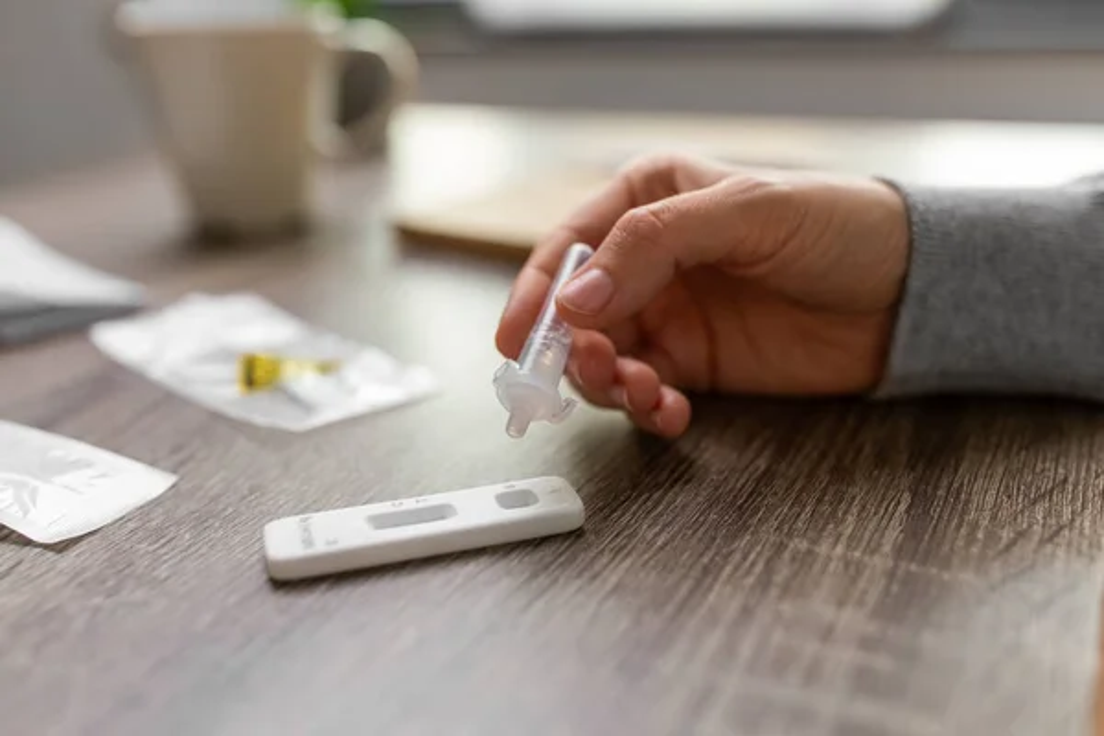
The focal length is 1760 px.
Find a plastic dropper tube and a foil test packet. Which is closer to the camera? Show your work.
Plastic dropper tube: at (541, 361), depth ≈ 40.4 cm
Foil test packet: at (260, 361), depth ≈ 47.0 cm
Compare the depths: 40.4 < 47.0
Closer: plastic dropper tube
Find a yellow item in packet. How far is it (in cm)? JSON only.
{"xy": [276, 370], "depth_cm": 46.9}
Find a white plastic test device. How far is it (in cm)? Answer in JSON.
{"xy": [420, 529], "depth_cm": 36.7}
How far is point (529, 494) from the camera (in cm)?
38.1
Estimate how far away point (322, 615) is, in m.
0.346
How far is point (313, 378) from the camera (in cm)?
46.4
